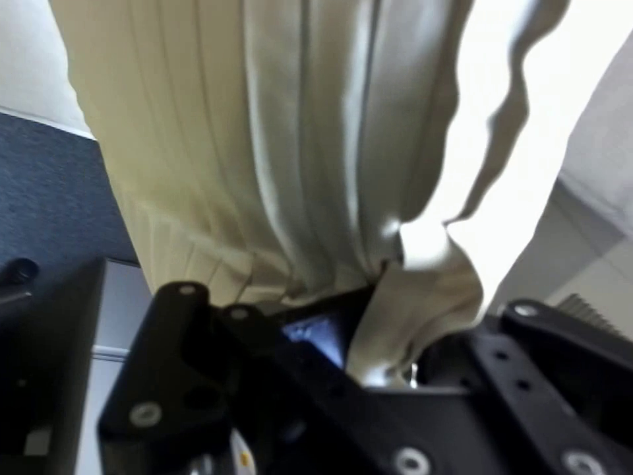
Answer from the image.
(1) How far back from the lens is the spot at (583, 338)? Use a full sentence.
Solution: Along the camera's viewing axis, the spot at (583, 338) is 11.7 centimeters out.
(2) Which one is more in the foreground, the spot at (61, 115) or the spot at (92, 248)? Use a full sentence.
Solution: Out of the spot at (61, 115) and the spot at (92, 248), closest to the camera is the spot at (61, 115).
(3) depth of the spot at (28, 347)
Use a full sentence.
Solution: Seen from the camera, the spot at (28, 347) lies at a depth of 139.4 centimeters.
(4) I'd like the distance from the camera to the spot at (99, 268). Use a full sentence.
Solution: Relative to the camera, the spot at (99, 268) sits at a depth of 128.9 centimeters.
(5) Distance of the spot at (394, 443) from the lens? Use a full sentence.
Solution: The depth of the spot at (394, 443) is 7.3 centimeters.
